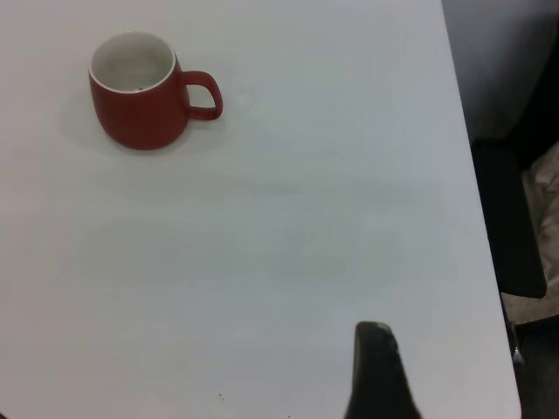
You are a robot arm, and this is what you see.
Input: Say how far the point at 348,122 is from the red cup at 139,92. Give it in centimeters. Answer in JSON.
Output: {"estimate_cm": 23.1}
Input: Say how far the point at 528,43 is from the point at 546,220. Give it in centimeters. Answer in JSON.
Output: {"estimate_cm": 33.4}
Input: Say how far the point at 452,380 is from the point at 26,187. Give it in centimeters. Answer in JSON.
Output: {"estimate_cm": 43.2}
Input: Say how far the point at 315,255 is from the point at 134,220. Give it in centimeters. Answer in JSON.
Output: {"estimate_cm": 17.6}
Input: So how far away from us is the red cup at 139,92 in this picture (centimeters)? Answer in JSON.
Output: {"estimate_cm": 47.5}
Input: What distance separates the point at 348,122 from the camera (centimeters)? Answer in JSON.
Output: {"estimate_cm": 58.6}
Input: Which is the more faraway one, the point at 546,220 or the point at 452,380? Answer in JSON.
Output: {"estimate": "point at 546,220"}
